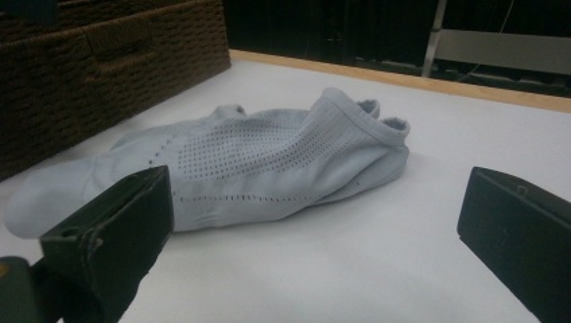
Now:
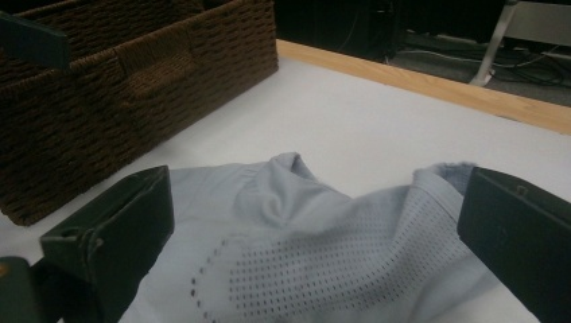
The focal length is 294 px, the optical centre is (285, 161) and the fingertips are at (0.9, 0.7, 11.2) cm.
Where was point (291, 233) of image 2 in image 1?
[225, 120]
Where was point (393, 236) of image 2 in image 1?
[302, 124]
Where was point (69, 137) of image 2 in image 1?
[39, 102]
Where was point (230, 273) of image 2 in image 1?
[179, 153]
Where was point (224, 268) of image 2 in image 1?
[174, 150]
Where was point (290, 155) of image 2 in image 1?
[234, 106]
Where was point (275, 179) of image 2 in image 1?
[220, 114]
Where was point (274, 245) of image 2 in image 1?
[212, 129]
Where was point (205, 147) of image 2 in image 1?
[165, 119]
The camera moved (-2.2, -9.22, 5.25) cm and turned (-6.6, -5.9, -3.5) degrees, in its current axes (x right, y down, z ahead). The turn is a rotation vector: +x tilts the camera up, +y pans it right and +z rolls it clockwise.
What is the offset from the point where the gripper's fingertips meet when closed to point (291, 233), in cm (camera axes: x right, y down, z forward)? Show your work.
Same point in image 1: (225, 120)
Lens distortion: small
With the camera's turn undone = (225, 120) rotated by (6.6, 5.9, 3.5) degrees = (259, 83)
Shift in y = 83 − 233 = -150 px
Pixels from centre = 83 − 161 = -78 px
Depth = (focal length × move down − pixels from centre × move ahead) ÷ shift = (294 × (-9.22) − (-78) × 5.25) ÷ (-150) = (-2710.68 − (-409.5)) ÷ (-150) = -2301.18 ÷ (-150) = 15.3 cm
Right of the camera = (x − centre x) × depth ÷ focal length = (291 − 285) × 15.3 ÷ 294 = 0.3 cm
Down from the camera = (y − centre y) × depth ÷ focal length = (233 − 161) × 15.3 ÷ 294 = 3.7 cm
From the fingertips = (right, down, depth) − fingertips = (0.3, 3.7, 15.3) − (0.9, 0.7, 11.2) = (-0.6, 3.0, 4.1) cm
Between the fingers? no
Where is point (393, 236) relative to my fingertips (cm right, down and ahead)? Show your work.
Same point in image 1: (302, 124)
Lens distortion: small
With the camera's turn undone = (302, 124) rotated by (6.6, 5.9, 3.5) degrees = (337, 90)
Shift in y = 90 − 236 = -146 px
Pixels from centre = 90 − 161 = -71 px
Depth = (focal length × move down − pixels from centre × move ahead) ÷ shift = (294 × (-9.22) − (-71) × 5.25) ÷ (-146) = (-2710.68 − (-372.75)) ÷ (-146) = -2337.93 ÷ (-146) = 16.0 cm
Right of the camera = (x − centre x) × depth ÷ focal length = (393 − 285) × 16.0 ÷ 294 = 5.9 cm
Down from the camera = (y − centre y) × depth ÷ focal length = (236 − 161) × 16.0 ÷ 294 = 4.1 cm
From the fingertips = (right, down, depth) − fingertips = (5.9, 4.1, 16.0) − (0.9, 0.7, 11.2) = (5.0, 3.4, 4.8) cm
Between the fingers? no
